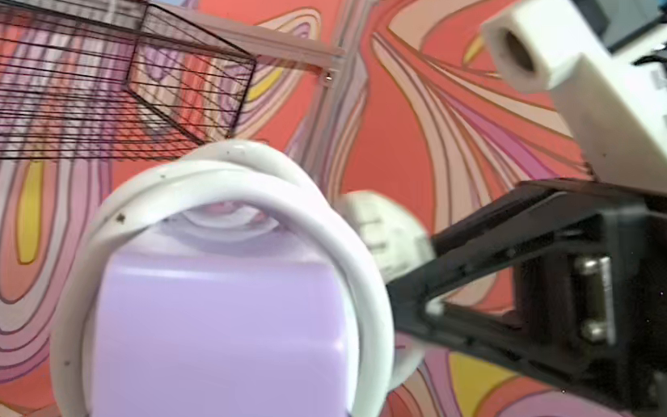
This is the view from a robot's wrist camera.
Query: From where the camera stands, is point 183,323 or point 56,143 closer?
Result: Point 183,323.
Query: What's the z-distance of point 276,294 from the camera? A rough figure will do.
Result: 74 millimeters.
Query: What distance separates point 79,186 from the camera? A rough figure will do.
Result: 559 millimeters.
